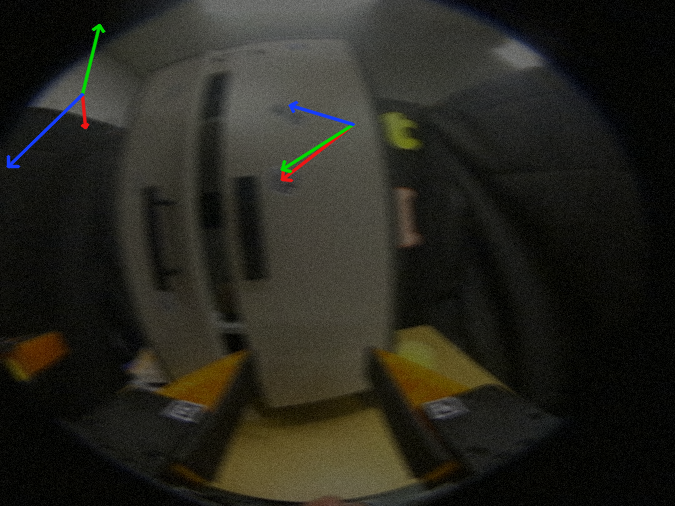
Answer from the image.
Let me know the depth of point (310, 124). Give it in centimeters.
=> Approximately 28.1 centimetres
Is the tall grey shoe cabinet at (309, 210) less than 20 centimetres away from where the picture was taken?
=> No
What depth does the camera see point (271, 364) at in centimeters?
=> Approximately 30.5 centimetres
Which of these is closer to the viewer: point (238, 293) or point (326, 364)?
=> Point (238, 293)
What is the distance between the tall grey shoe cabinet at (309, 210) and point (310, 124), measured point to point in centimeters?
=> Approximately 15.2 centimetres
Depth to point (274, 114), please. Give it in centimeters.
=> Approximately 26.0 centimetres
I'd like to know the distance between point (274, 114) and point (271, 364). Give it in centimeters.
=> Approximately 43.5 centimetres
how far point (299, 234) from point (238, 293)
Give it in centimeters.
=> Approximately 12.2 centimetres
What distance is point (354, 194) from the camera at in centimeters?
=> Approximately 31.5 centimetres
